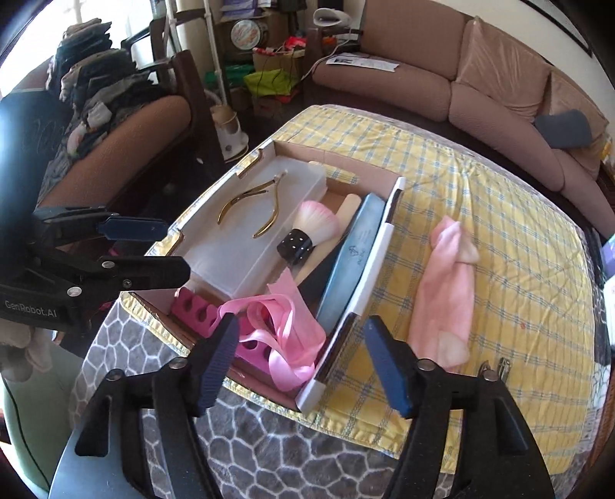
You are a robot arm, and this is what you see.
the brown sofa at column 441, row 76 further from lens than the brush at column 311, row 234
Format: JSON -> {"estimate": true}
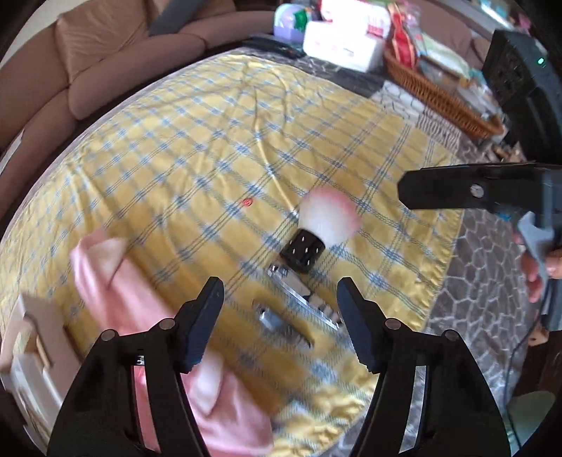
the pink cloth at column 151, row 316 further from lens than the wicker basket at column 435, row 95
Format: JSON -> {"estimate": false}
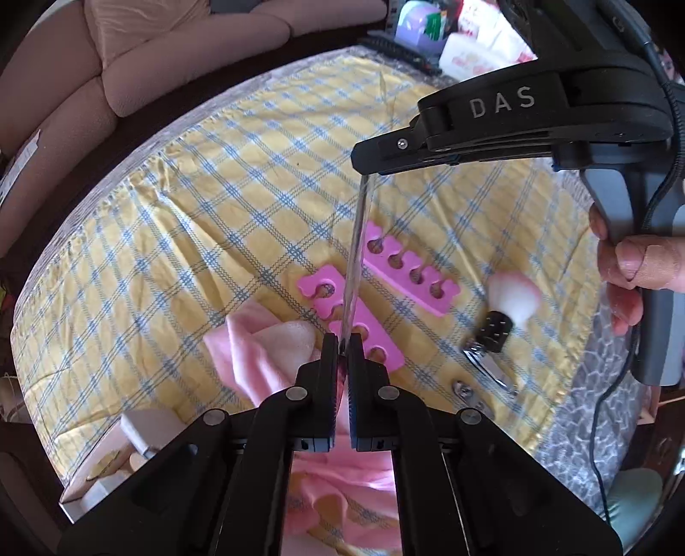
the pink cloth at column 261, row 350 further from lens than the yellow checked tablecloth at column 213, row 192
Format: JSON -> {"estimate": false}
